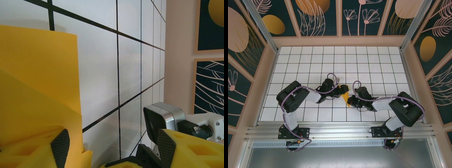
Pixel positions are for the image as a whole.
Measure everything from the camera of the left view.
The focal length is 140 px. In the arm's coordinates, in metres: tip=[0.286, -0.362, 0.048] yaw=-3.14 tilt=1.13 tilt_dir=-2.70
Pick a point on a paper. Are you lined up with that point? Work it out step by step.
Paper: pixel (34, 87)
Going straight down, the gripper lands at: (76, 126)
Gap right in the image ≈ -0.032 m
Gap up in the image ≈ 0.034 m
Image right, in the arm's axes = (cos(yaw), sin(yaw)) = (cos(-3.14), sin(-3.14)) = (-1.000, -0.002)
Image up, in the arm's axes = (-sin(yaw), cos(yaw)) = (0.002, -1.000)
Move = gap right · image right + gap up · image up = -0.032 · (-1.000, -0.002) + 0.034 · (0.002, -1.000) = (0.032, -0.034) m
Target = tip + move = (0.286, -0.362) + (0.032, -0.034) = (0.318, -0.396) m
Length of the move = √(0.032² + (-0.034)²) = 0.047 m
Lined up (within 0.02 m)? 0.047 ≥ 0.02, so no
